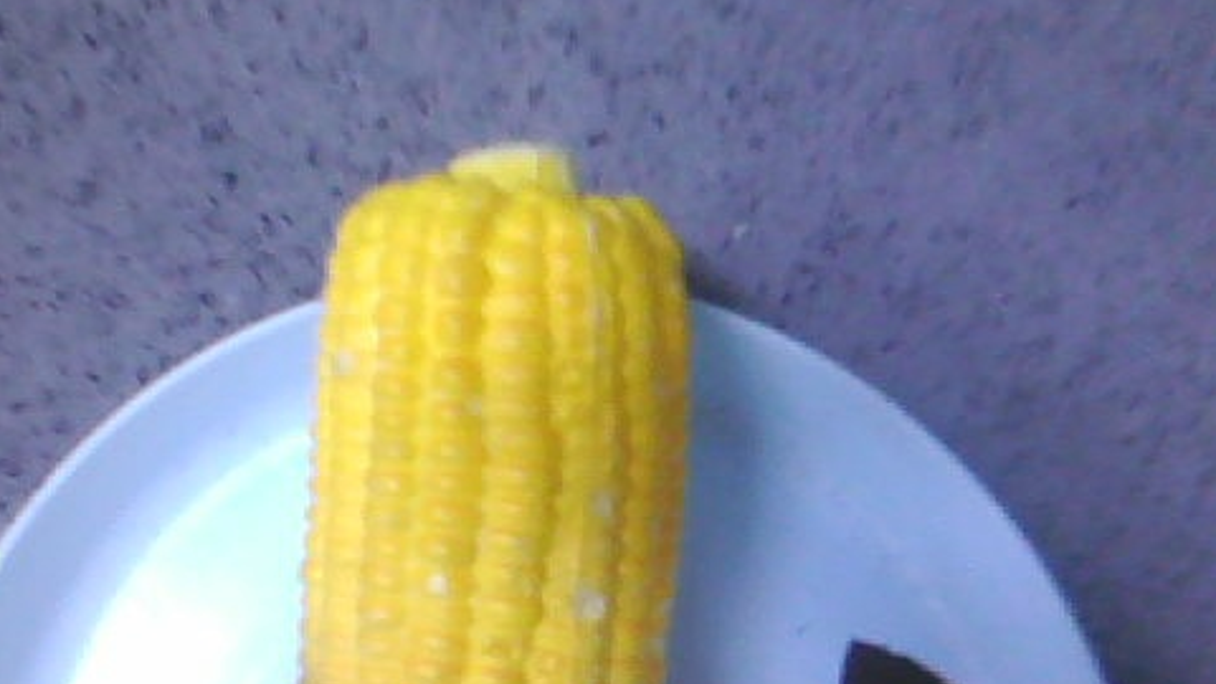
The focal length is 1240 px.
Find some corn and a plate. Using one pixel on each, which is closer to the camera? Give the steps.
Corn: pixel (505, 323), depth: about 15.5 cm
Plate: pixel (133, 614), depth: about 21.2 cm
Depths: 15.5 < 21.2
Closer to the camera: corn
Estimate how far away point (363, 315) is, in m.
0.16
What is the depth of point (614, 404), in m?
0.16
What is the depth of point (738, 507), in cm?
20.7
